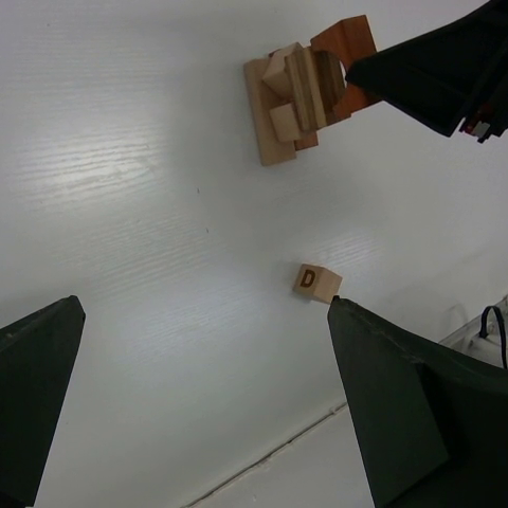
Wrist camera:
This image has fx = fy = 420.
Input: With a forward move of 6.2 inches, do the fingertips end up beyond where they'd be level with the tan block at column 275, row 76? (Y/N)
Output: N
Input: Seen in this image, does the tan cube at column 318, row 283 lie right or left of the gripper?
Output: right
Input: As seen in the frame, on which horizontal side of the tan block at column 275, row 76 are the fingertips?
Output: left
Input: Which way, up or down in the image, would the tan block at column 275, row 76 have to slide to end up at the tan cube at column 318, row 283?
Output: down
